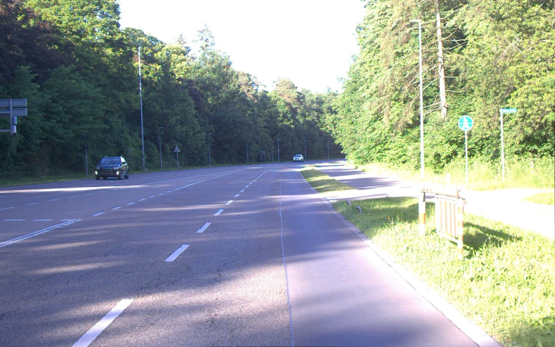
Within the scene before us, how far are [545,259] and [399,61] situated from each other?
62508 mm

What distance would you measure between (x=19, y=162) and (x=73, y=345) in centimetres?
6340

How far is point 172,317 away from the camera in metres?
9.68

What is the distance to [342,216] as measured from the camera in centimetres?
2668

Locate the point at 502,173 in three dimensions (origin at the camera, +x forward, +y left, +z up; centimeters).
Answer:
(4243, -971, -17)

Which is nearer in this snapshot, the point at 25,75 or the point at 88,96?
the point at 25,75

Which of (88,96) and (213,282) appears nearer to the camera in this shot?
(213,282)

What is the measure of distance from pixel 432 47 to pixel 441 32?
7.62 metres

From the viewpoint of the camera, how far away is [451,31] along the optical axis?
63293mm

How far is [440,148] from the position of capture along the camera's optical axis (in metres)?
55.7

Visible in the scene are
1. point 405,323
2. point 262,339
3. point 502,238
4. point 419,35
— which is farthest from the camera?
point 419,35

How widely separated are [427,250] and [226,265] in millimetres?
3269

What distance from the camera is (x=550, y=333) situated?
8.86 meters

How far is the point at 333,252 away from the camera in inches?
657

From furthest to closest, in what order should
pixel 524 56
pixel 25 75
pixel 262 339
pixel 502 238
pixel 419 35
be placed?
1. pixel 25 75
2. pixel 419 35
3. pixel 524 56
4. pixel 502 238
5. pixel 262 339

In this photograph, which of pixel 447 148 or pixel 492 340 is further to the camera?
pixel 447 148

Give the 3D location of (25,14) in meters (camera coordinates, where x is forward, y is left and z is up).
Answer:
(79.86, 20.21, 12.41)

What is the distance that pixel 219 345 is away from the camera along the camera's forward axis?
8.23 metres

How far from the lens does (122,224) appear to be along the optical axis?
2286 cm

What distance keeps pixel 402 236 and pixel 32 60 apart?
57.6m

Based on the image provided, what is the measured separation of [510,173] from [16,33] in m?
42.9

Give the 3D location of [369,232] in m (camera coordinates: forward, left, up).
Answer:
(20.64, -1.95, -1.31)

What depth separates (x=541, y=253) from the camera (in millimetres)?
15052
